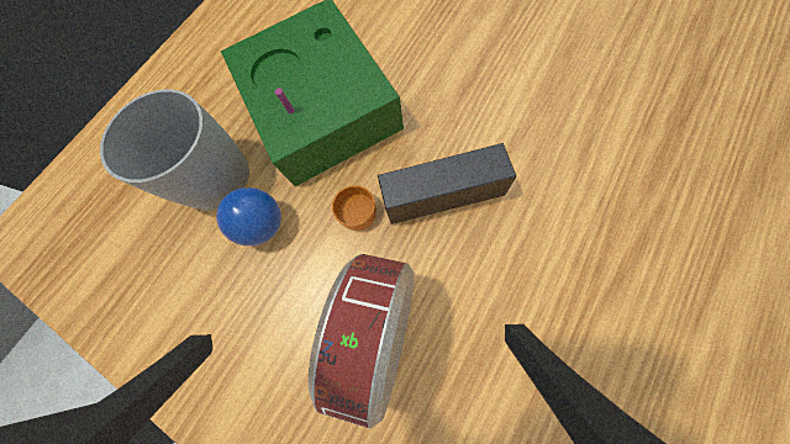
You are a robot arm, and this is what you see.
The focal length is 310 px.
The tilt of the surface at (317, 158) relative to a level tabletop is 90 deg.
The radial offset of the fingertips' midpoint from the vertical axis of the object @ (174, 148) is 7.7 inches.
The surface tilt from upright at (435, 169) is 90 deg.
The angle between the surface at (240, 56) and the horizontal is 0 deg.
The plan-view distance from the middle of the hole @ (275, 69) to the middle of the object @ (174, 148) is 3.8 inches.
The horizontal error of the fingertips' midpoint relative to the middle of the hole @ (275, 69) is 8.4 inches.
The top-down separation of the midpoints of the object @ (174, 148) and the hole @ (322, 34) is 5.7 inches.
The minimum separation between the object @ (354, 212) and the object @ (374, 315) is 1.4 inches.
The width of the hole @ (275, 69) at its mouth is 1.6 inches.
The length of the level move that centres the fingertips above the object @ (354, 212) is 3.6 inches.
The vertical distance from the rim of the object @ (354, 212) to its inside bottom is 0.5 inches.
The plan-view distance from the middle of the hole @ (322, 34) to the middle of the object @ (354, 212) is 5.6 inches.
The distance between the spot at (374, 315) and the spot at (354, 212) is 4.6 inches.
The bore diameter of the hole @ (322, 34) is 0.6 inches.
